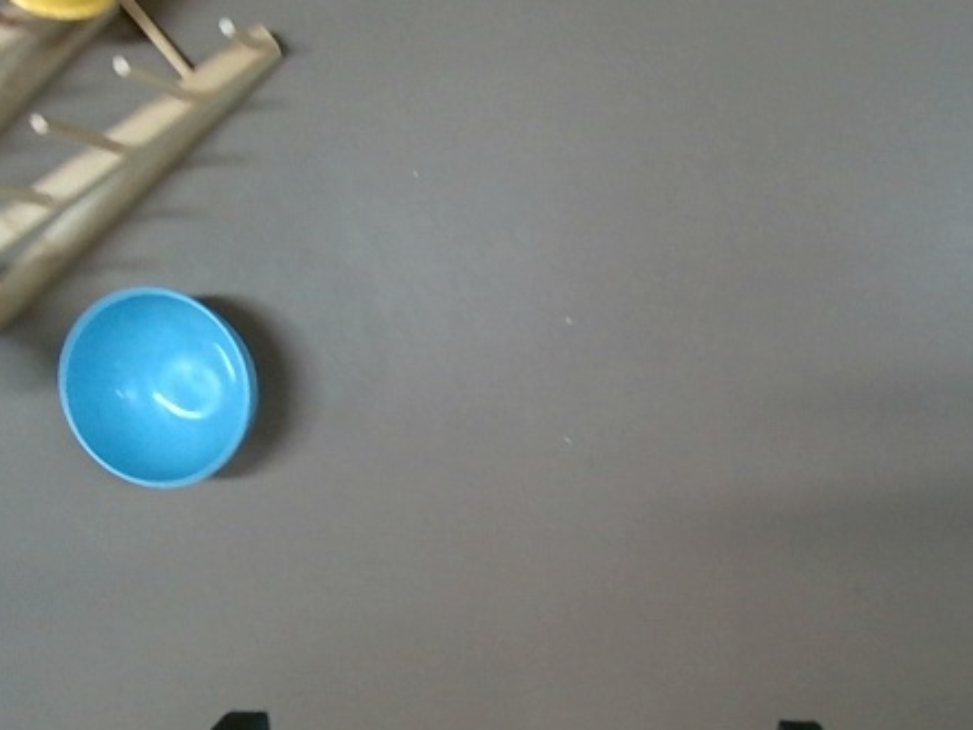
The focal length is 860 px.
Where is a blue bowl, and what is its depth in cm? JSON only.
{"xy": [158, 383], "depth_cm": 62.1}
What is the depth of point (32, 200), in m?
0.565
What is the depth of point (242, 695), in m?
0.666
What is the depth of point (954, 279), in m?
0.594
